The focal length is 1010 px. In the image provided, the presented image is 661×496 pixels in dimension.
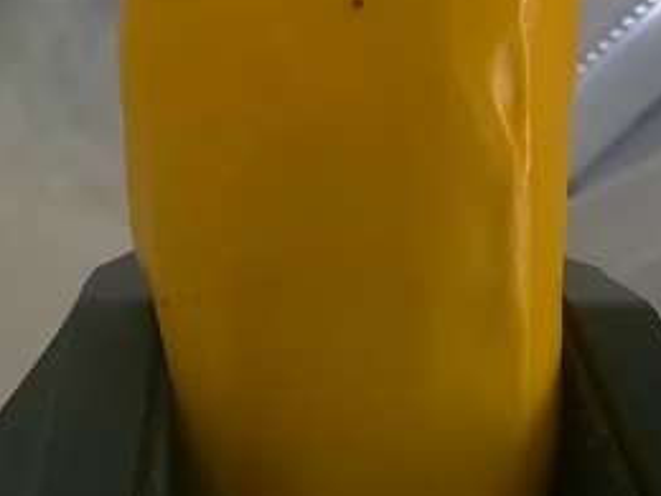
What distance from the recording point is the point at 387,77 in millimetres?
63

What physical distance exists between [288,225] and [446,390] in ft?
0.047

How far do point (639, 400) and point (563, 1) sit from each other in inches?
1.04

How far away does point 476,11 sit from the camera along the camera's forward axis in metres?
0.063

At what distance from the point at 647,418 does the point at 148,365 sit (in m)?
0.032

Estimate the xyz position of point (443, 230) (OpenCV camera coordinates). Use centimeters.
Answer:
(0.7, -0.1, 6.3)

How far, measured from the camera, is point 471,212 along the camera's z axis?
63 mm

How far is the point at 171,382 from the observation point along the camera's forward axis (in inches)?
2.79

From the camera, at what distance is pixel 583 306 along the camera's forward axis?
0.252 ft

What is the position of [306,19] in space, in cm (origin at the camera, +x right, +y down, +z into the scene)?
(-0.2, -1.4, 6.3)

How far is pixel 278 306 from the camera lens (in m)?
0.065

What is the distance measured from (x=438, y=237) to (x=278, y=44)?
16mm

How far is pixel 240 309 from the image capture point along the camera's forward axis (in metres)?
0.065

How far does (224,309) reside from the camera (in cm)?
6.6

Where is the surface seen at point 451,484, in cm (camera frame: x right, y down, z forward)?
(0.8, 1.5, 6.7)

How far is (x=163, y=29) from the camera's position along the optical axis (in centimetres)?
6.6
